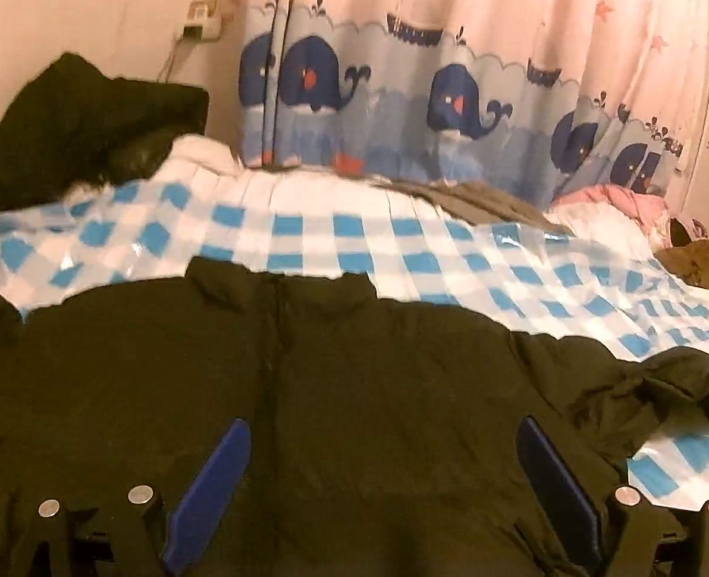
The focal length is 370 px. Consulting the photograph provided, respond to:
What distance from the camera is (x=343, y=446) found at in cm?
23.7

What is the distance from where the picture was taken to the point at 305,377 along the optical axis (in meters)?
0.299

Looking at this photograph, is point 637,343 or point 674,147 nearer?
point 637,343

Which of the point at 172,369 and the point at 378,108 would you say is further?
the point at 378,108

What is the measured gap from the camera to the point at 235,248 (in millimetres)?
567

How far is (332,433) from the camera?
0.246m

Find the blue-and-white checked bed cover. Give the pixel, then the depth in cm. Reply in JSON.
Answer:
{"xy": [444, 241], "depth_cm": 66.7}

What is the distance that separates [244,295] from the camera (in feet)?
1.308

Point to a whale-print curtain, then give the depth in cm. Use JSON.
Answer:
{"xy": [444, 80], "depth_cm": 86.7}

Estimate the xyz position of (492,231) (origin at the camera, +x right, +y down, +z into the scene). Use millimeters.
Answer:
(283, -121, 723)

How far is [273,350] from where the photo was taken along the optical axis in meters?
0.327

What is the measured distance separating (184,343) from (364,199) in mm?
528

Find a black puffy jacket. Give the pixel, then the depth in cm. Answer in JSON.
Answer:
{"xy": [360, 408], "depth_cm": 27.4}

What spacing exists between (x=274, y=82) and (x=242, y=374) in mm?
832

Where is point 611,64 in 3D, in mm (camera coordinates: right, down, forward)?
(834, -786, 839)

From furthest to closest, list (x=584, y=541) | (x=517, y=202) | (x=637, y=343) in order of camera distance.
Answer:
(x=517, y=202)
(x=637, y=343)
(x=584, y=541)

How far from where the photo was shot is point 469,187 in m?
0.907

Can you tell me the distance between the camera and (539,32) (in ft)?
2.638

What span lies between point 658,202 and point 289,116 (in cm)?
134.1

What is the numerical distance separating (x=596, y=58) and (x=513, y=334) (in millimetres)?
1099
